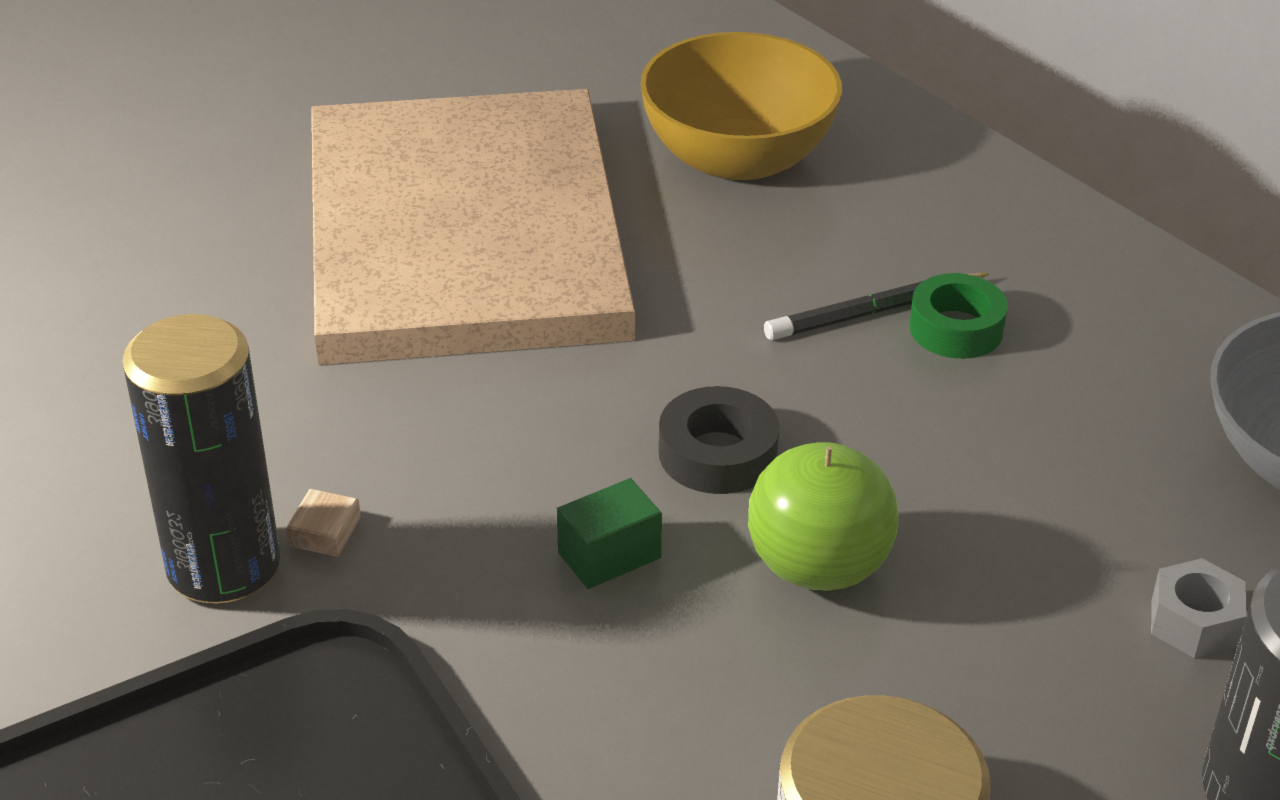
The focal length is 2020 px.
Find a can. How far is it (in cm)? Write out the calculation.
Pixel: (203, 456)
Opposite edges: (145, 470), (263, 446)
Size in the image = sqrt((263 - 145)^2 + (470 - 446)^2) = 120 px
True size: about 5.2 cm
Depth = focal length * true size / size in the image = 2020 * 5.2 / 120 = 87.5 cm
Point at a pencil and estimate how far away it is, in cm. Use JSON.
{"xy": [842, 311], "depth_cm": 108.6}
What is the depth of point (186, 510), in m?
0.887
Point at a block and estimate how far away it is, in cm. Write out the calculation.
Pixel: (323, 522)
Opposite edges: (293, 515), (353, 529)
Size in the image = sqrt((353 - 293)^2 + (529 - 515)^2) = 62 px
True size: about 2.9 cm
Depth = focal length * true size / size in the image = 2020 * 2.9 / 62 = 94.5 cm
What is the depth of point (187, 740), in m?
0.864
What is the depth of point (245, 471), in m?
0.886
